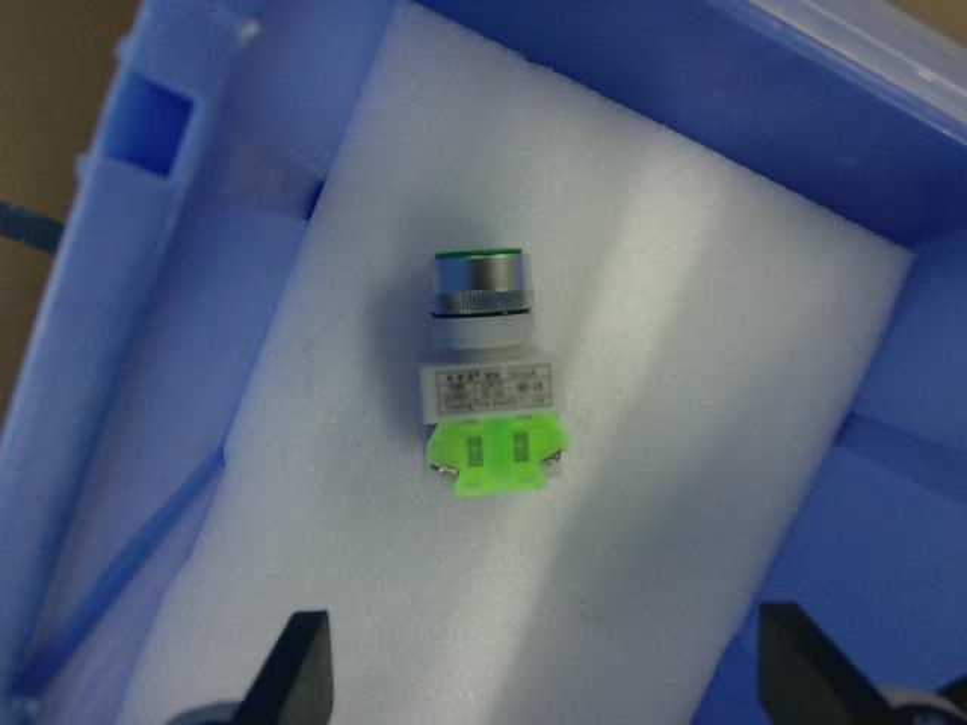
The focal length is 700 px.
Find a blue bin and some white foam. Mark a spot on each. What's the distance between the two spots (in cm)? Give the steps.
Blue bin: at (837, 104), depth: about 18.6 cm
White foam: at (713, 310), depth: about 24.0 cm
Offset in the image plane: about 5.3 cm
Depth offset = 24.0 - 18.6 = 5.4 cm
Total distance = sqrt(offset in the image plane^2 + depth offset^2) = sqrt(5.3^2 + 5.4^2) = 7.6 cm
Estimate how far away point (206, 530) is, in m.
0.231
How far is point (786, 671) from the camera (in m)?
0.131
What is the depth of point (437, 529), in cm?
24.0
